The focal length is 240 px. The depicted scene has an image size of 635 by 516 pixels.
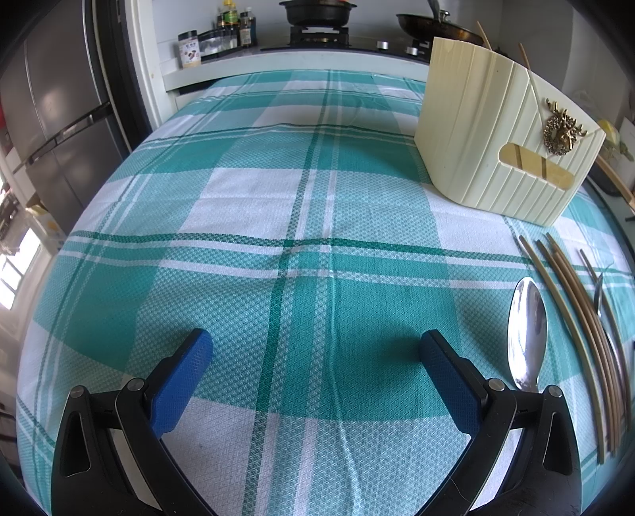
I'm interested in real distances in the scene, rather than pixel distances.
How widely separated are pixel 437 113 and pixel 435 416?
0.22 metres

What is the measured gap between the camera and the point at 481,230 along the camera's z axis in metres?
0.16

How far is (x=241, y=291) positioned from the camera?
0.415 ft

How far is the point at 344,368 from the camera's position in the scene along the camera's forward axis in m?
0.10

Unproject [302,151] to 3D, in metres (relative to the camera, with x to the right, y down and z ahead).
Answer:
(-0.012, -0.103, 0.210)

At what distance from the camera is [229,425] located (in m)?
0.09

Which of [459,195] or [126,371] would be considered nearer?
[126,371]

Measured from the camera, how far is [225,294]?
0.410ft

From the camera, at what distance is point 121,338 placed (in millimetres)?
105

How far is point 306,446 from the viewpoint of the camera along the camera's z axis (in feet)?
0.27

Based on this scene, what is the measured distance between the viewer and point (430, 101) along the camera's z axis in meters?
0.17

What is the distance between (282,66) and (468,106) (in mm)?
511

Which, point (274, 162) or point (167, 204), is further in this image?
point (274, 162)

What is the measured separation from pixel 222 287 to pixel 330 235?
71 millimetres

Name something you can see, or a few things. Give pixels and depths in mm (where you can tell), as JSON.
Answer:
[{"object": "cream ribbed utensil holder", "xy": [499, 135], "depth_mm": 114}, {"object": "black pot", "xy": [318, 10]}, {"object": "grey fridge", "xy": [47, 111]}]

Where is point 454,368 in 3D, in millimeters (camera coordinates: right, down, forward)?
(51, 39, 74)

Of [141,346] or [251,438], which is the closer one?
[251,438]

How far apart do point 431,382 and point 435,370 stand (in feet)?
0.05
